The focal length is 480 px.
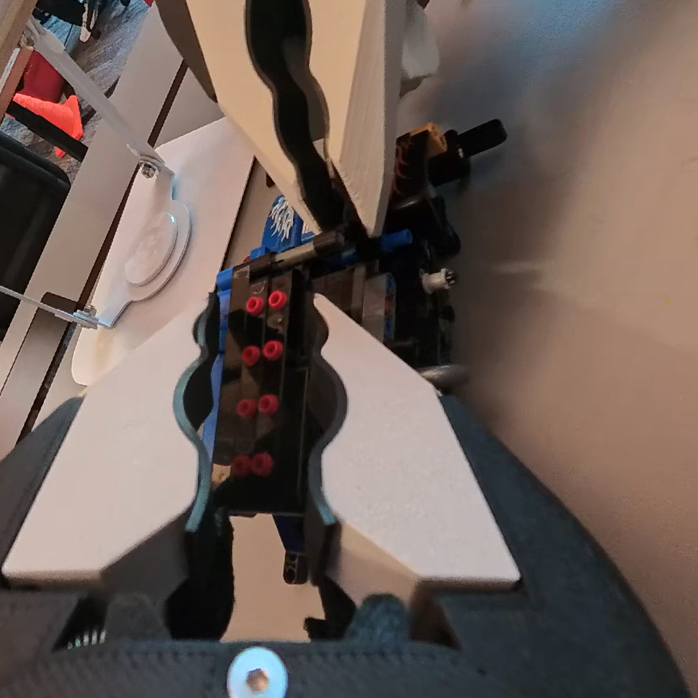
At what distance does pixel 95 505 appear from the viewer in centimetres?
6.6

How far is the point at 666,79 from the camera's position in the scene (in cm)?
19.8

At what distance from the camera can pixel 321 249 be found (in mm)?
142

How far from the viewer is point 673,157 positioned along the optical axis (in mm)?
187

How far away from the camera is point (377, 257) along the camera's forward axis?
15.9 centimetres

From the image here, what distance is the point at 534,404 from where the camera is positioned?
0.182m

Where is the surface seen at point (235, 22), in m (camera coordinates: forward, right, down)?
(0.143, -0.037, -0.100)

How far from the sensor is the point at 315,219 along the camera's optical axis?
5.81 inches

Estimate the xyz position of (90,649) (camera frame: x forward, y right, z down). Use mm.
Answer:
(47, -28, 33)

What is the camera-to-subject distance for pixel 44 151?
9.596 ft

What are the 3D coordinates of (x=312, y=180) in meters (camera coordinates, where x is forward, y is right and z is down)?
(0.146, -0.013, -0.051)

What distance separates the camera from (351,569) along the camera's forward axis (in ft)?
0.231
